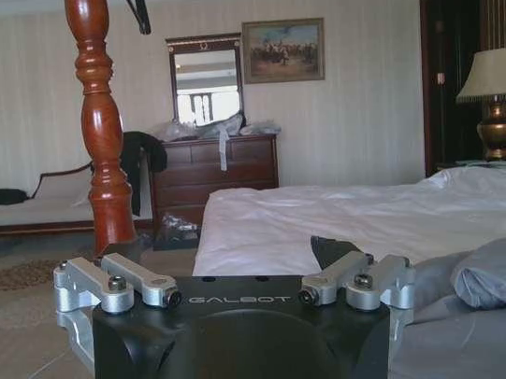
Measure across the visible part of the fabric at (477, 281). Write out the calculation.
Actual size ≈ 8.6 cm
Opposite edges: (477, 249), (477, 307)
Apparent size = 307 - 249 = 58 px
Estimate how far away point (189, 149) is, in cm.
332.5
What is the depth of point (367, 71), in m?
3.722
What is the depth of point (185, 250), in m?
3.007
